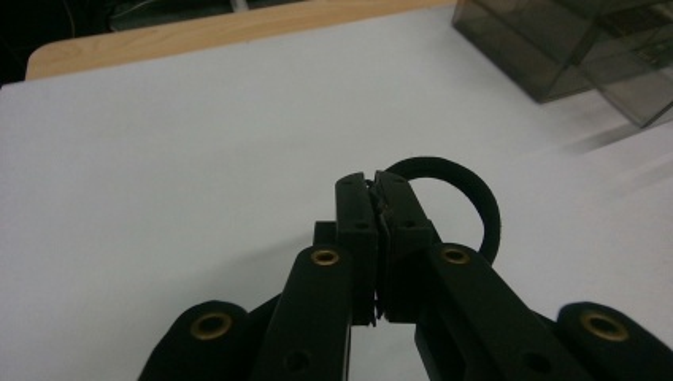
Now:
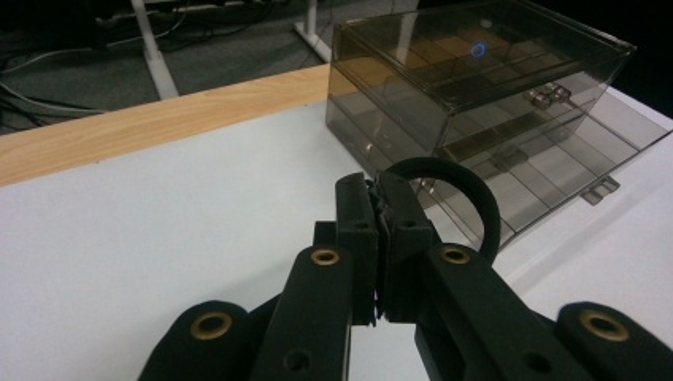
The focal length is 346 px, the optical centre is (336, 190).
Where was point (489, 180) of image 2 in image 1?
[626, 81]
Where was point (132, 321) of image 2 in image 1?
[294, 159]
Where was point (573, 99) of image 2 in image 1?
out of view
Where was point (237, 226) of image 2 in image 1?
[375, 99]
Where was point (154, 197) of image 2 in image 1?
[299, 72]
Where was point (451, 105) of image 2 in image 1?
out of view
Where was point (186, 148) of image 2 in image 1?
[321, 37]
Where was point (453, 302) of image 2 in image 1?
on the gripper
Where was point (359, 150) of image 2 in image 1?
[489, 45]
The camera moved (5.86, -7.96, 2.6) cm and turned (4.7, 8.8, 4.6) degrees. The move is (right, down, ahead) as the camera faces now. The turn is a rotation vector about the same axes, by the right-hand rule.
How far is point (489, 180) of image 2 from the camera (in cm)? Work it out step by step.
In image 1: (626, 81)
Lens distortion: small
Corrected for the turn = (626, 81) rotated by (-4.7, -8.8, -4.6) degrees = (533, 103)
Disparity in y = 103 - 180 = -77 px
Pixels from centre = 103 - 190 = -87 px
Depth = (focal length × move down - pixels from centre × move ahead) / disparity = (346 × (-7.96) - (-87) × 2.6) / (-77) = (-2754.16 - (-226.2)) / (-77) = -2527.96 / (-77) = 32.8 cm
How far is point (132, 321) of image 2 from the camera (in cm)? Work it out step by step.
In image 1: (294, 159)
Lens distortion: small
Corrected for the turn = (294, 159) rotated by (-4.7, -8.8, -4.6) degrees = (238, 193)
Disparity in y = 193 - 321 = -128 px
Pixels from centre = 193 - 190 = 3 px
Depth = (focal length × move down - pixels from centre × move ahead) / disparity = (346 × (-7.96) - 3 × 2.6) / (-128) = (-2754.16 - 7.8) / (-128) = -2761.96 / (-128) = 21.6 cm
